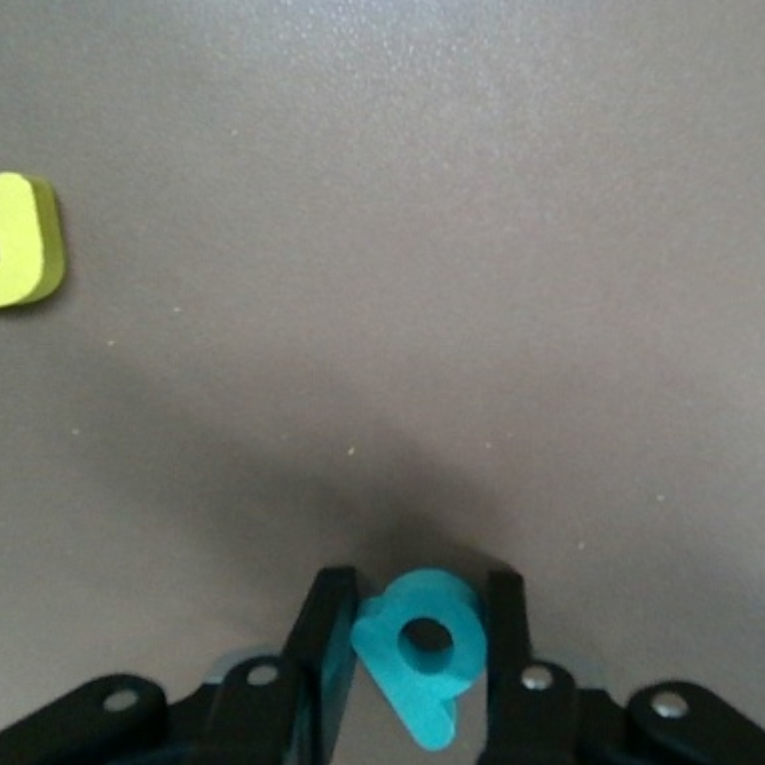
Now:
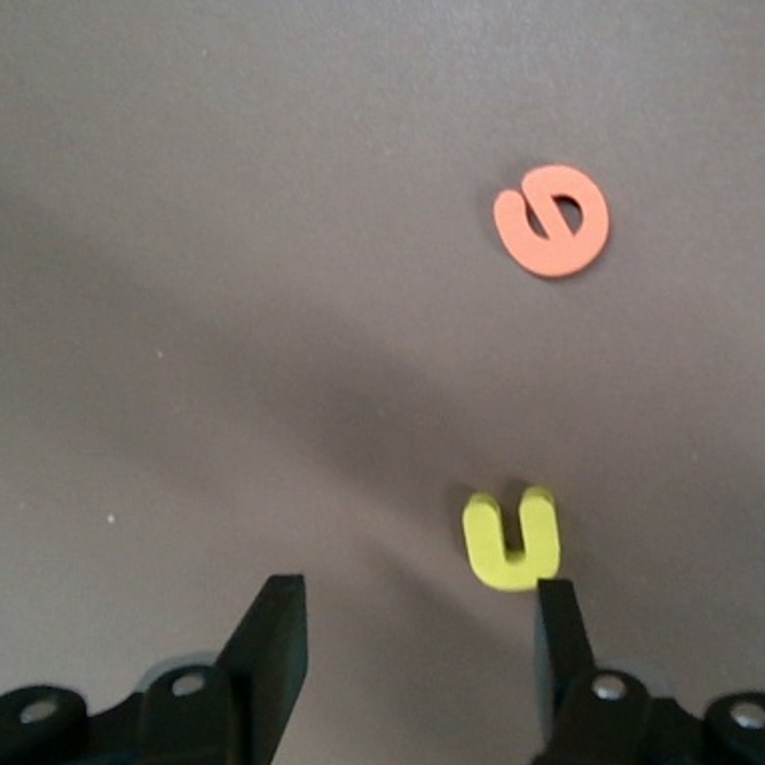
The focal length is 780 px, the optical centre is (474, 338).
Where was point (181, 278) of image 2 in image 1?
out of view
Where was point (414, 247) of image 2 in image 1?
out of view
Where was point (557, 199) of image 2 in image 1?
out of view
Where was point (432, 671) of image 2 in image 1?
out of view
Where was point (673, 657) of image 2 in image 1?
[219, 419]
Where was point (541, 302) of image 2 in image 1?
out of view
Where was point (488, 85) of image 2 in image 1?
out of view
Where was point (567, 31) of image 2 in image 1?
out of view
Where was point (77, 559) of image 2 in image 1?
out of view
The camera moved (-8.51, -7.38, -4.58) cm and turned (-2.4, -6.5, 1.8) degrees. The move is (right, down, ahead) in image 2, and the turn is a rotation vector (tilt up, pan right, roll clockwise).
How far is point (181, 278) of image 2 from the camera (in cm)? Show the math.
In image 1: out of view, so can't triangulate
Depth by eye: about 20.3 cm
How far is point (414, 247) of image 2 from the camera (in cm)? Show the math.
In image 1: out of view, so can't triangulate
Depth by eye: about 19.5 cm
